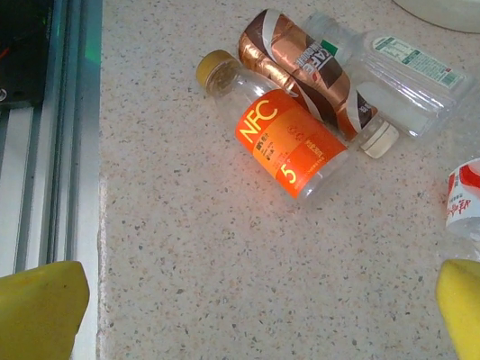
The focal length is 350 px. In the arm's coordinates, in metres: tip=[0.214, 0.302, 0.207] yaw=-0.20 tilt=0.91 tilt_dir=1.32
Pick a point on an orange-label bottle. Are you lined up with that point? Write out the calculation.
Orange-label bottle: at (288, 141)
Where the gripper would land, going straight down: (243, 305)
Gap right in the image ≈ 0.032 m
Gap up in the image ≈ 0.110 m
Image right, in the arm's axes = (cos(yaw), sin(yaw)) = (cos(-0.20), sin(-0.20)) = (0.980, -0.199)
Image up, in the arm's axes = (-sin(yaw), cos(yaw)) = (0.199, 0.980)
Move = gap right × image right + gap up × image up = 0.032 × (0.980, -0.199) + 0.110 × (0.199, 0.980) = (0.053, 0.101) m
New position = tip + move = (0.214, 0.302) + (0.053, 0.101) = (0.267, 0.403) m
Length of the move = √(0.053² + 0.101²) = 0.114 m
Lined up (within 0.02 m)? 0.114 ≥ 0.02, so no
